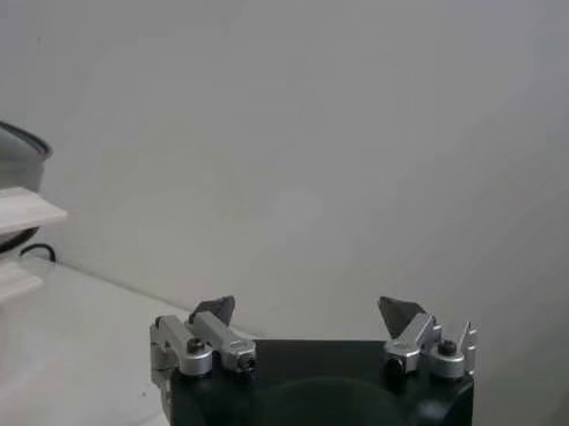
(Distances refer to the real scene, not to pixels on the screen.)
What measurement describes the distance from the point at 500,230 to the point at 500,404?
0.275 metres

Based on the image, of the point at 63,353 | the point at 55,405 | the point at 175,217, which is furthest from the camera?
the point at 175,217

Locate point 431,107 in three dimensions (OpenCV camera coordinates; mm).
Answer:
(200, -144, 510)

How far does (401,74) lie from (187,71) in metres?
0.302

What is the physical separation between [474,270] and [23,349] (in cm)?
57.5

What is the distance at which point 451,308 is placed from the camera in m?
0.556

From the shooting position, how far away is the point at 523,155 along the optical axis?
1.650 feet

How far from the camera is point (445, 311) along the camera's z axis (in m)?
0.558

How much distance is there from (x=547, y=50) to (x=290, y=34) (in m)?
0.334

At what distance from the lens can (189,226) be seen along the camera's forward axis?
1.918 ft

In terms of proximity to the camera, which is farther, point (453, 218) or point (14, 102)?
point (14, 102)

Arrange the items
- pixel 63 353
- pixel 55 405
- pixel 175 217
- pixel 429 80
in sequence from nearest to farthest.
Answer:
pixel 55 405 < pixel 63 353 < pixel 429 80 < pixel 175 217

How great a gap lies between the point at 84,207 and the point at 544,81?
2.239 ft

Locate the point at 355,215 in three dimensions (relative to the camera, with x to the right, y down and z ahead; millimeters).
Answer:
(103, 4, 550)

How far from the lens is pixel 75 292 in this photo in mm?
544

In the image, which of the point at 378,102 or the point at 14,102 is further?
the point at 14,102

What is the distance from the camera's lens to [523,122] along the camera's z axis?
0.496 m

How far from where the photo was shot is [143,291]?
1.995 feet

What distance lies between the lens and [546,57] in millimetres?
478

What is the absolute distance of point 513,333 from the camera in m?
0.550

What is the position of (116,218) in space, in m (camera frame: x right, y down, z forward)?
(-0.263, 0.008, 0.596)

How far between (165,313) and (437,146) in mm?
459

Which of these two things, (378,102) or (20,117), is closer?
(378,102)
